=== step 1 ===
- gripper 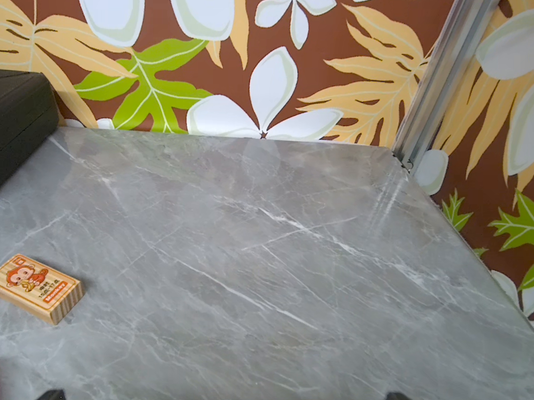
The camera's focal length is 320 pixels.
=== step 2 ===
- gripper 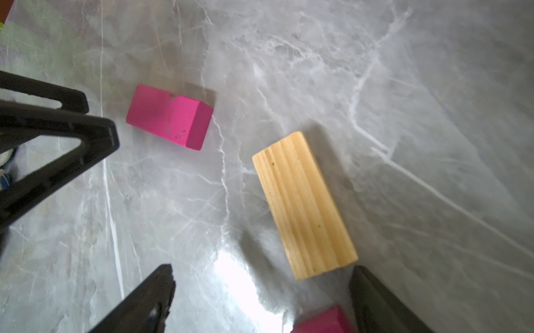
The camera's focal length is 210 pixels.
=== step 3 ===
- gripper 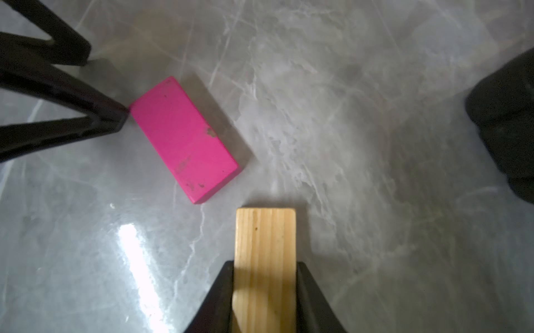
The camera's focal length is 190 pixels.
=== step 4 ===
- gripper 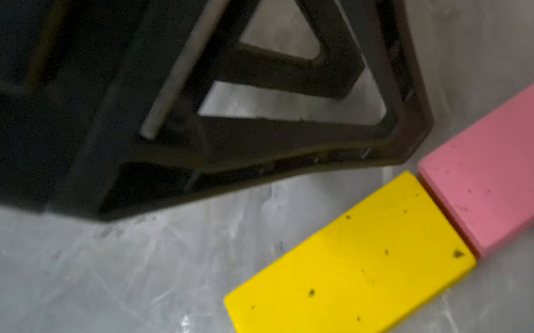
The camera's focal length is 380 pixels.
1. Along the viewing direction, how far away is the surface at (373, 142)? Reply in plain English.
Seen from the camera, the surface at (373, 142) lies at a depth of 93 mm.
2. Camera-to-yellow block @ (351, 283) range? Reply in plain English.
The camera sees the yellow block @ (351, 283) at a depth of 93 mm.
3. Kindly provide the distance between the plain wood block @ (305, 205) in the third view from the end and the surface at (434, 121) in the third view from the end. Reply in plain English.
The real-world distance between the plain wood block @ (305, 205) in the third view from the end and the surface at (434, 121) in the third view from the end is approximately 68 mm.
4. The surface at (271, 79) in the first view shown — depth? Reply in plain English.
The z-distance from the camera to the surface at (271, 79) in the first view shown is 461 mm.
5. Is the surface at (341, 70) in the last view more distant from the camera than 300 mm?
No.
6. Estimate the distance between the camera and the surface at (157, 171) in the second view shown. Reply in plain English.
The camera sees the surface at (157, 171) in the second view shown at a depth of 152 mm.
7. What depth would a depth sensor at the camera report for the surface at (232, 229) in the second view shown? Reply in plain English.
The scene depth at the surface at (232, 229) in the second view shown is 127 mm.
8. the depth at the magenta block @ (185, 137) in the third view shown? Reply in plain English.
Relative to the camera, the magenta block @ (185, 137) in the third view shown sits at a depth of 95 mm.
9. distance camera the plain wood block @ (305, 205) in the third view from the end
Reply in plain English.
Relative to the camera, the plain wood block @ (305, 205) in the third view from the end sits at a depth of 100 mm.
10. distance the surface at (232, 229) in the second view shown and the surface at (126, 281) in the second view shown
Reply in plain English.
The direct distance between the surface at (232, 229) in the second view shown and the surface at (126, 281) in the second view shown works out to 95 mm.
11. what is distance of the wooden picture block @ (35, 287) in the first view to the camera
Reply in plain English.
The scene depth at the wooden picture block @ (35, 287) in the first view is 197 mm.
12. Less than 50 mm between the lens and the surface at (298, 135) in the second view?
No.
